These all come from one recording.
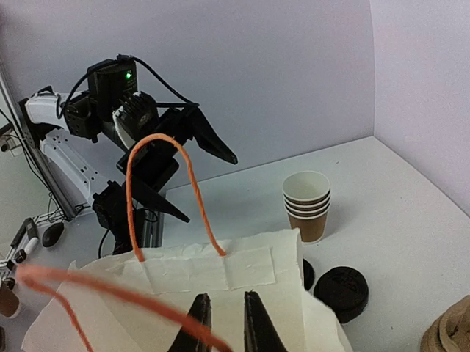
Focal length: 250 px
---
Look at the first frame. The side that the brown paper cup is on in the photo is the right.
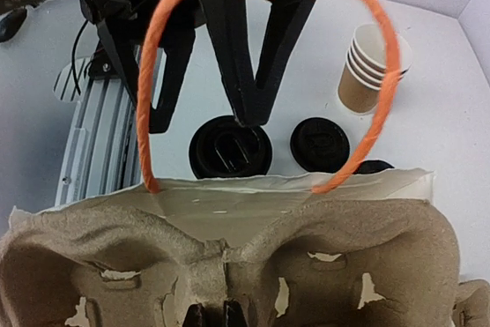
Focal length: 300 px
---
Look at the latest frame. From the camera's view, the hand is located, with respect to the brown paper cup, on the left.
